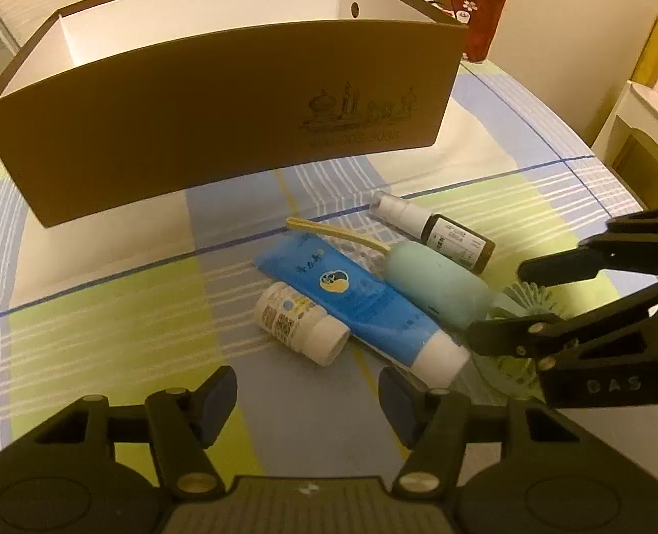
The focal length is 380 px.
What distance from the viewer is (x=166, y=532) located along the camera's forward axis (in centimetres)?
4.3

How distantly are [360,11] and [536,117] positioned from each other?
0.240 meters

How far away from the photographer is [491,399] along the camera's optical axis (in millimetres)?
195

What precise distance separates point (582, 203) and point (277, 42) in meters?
0.305

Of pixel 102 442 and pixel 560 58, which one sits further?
pixel 560 58

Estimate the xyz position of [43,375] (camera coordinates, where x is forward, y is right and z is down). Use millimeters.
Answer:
(177, -174, 65)

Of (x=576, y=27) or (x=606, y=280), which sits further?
(x=576, y=27)

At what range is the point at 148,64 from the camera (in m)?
0.177

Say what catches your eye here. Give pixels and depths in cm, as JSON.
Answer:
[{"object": "small white bottle", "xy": [300, 323], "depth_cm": 19.0}, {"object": "dark spray bottle", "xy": [440, 231], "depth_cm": 24.0}, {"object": "mint hand-held fan", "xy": [440, 279], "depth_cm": 21.0}, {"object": "open brown box", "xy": [216, 122], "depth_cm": 23.1}, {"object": "blue tube", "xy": [360, 300], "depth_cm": 21.5}]

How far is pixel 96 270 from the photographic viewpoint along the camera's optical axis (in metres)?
0.223

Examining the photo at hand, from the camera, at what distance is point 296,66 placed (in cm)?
21.6

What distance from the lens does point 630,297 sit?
0.114m

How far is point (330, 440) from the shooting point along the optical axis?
0.584 ft

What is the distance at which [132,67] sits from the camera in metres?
0.174

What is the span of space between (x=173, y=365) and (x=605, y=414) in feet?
0.899

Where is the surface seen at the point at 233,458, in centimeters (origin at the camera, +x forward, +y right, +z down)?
(16.8, -4.7, 9.5)

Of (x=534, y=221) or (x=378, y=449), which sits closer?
(x=378, y=449)

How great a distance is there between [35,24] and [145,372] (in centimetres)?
55.9
